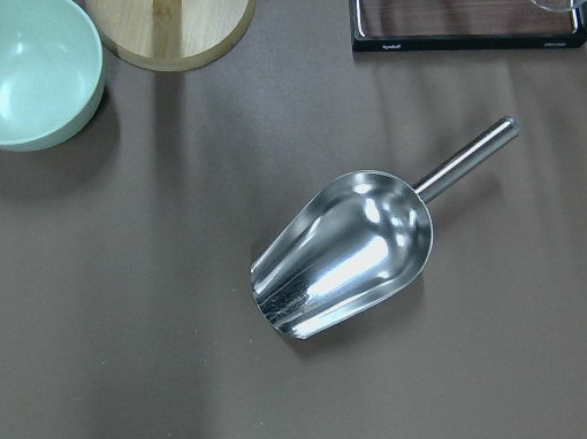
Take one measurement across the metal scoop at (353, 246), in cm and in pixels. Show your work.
True span ≈ 24.2 cm
Opposite edges: (267, 319), (509, 117)
Span in the image = √((509 − 267)² + (319 − 117)²) = 315 px
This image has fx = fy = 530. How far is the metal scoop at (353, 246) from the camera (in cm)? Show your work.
Distance = focal length × true span ÷ span in the image = 530 × 24.2 ÷ 315 = 40.7 cm
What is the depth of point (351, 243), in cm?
41.8
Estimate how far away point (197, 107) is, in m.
0.460
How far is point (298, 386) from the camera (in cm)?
41.5
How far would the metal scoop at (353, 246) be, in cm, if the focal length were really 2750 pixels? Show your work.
Distance = focal length × true span ÷ span in the image = 2750 × 24.2 ÷ 315 = 211.3 cm
